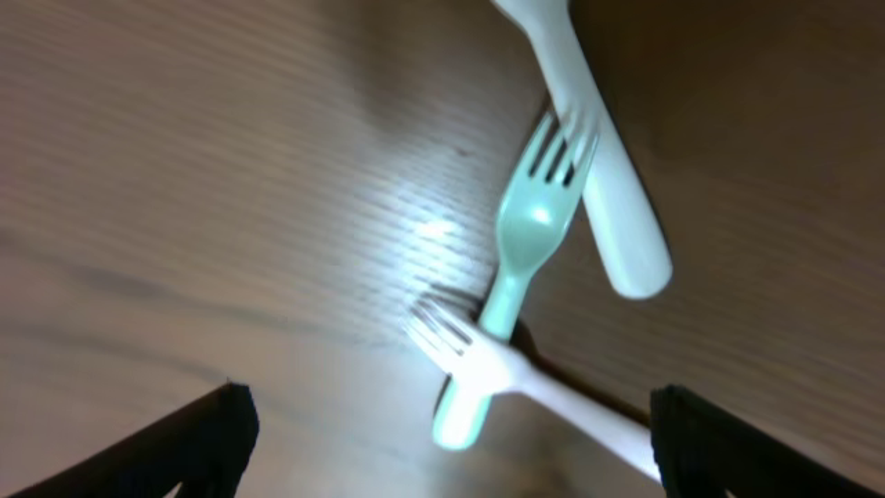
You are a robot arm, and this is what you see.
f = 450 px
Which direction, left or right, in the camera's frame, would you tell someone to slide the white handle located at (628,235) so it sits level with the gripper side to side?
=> Left
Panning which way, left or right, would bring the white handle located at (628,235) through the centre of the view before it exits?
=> Right
